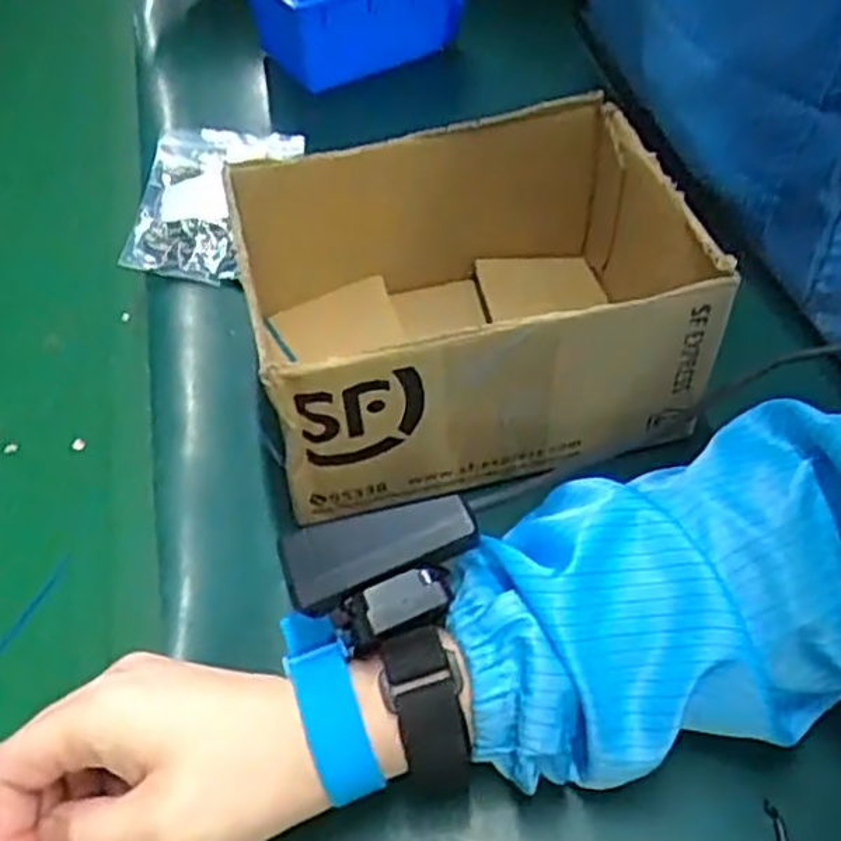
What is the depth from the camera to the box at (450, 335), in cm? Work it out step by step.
Edges: (255, 351), (731, 255)
True size across the view ≈ 23.6 cm
Size in pixels = √((731 - 255)² + (351 - 255)²) = 486 px
Focal length ≈ 900 px
Distance from the camera = focal length · true size / size in pixels = 900 · 23.6 / 486 = 43.7 cm
